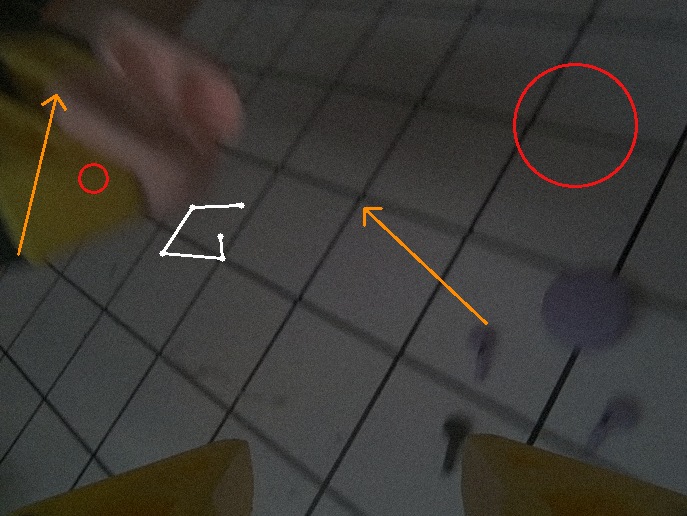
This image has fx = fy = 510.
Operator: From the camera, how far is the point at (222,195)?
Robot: 50.0 cm.
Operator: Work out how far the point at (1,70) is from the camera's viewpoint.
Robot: Roughly 16.2 cm from the viewpoint.
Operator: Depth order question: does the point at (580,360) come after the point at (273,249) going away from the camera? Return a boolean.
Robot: false
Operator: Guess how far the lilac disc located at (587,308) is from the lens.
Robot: Looks like 29.1 cm.
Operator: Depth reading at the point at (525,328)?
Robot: I'd estimate 32.1 cm.
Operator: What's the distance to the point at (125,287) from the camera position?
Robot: The camera is 50.2 cm from the point at (125,287).
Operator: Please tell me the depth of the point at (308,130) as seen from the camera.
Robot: 48.7 cm.
